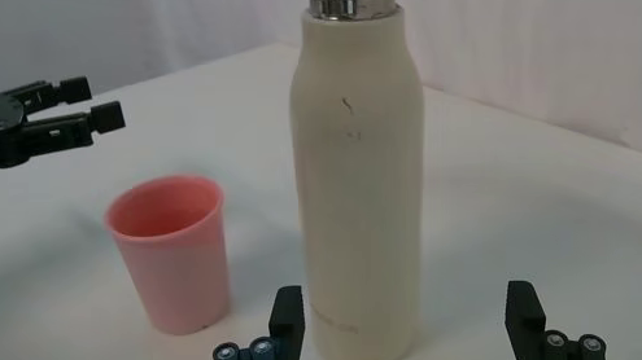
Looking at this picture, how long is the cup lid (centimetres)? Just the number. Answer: 10.0
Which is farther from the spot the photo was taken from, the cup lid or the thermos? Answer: cup lid
